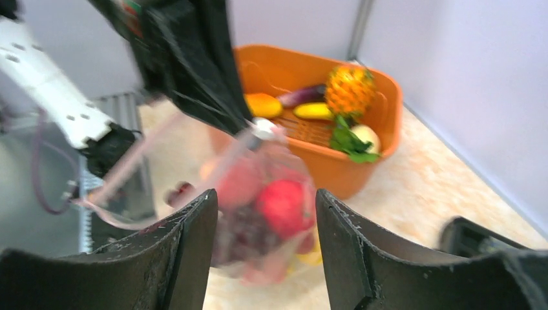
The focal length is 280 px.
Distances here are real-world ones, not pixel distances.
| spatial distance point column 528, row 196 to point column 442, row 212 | 19 cm. |
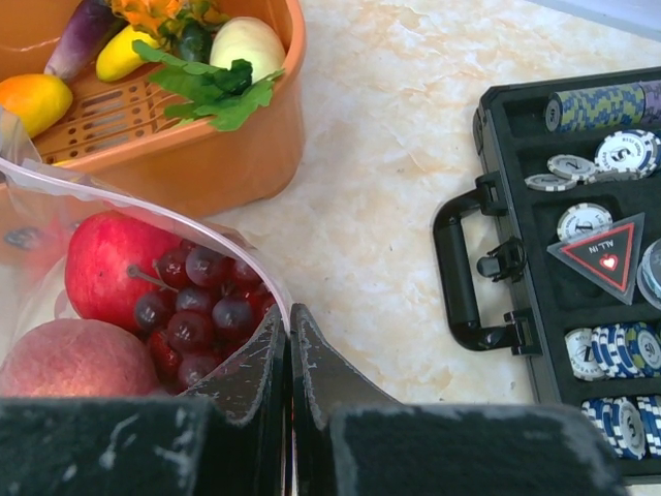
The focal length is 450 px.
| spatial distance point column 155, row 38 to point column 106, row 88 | 14 cm. |
